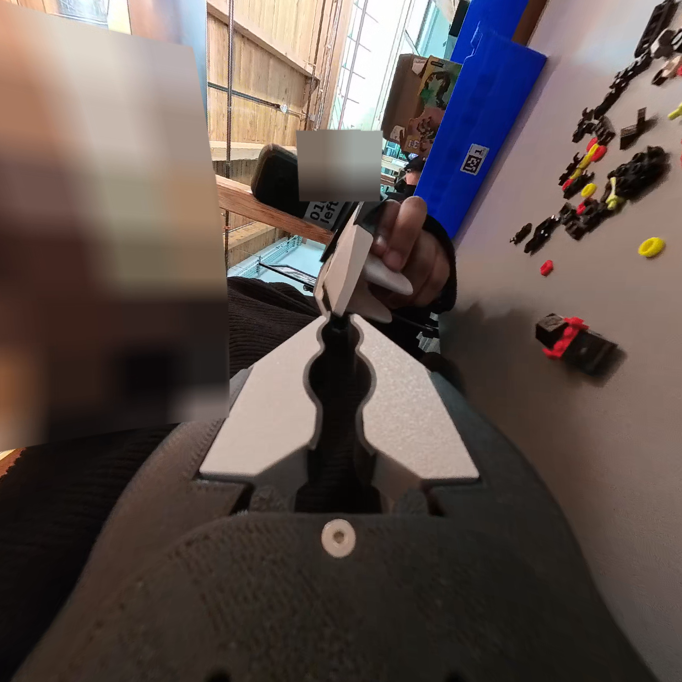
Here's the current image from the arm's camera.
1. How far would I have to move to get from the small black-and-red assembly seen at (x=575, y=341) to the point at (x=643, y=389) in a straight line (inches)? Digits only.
1.3
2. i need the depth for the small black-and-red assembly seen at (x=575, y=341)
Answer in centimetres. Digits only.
13.6
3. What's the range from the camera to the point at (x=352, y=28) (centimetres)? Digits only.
468.7
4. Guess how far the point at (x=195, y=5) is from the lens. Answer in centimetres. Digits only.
177.4
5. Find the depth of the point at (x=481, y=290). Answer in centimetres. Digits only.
31.0
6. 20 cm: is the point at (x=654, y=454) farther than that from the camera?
No
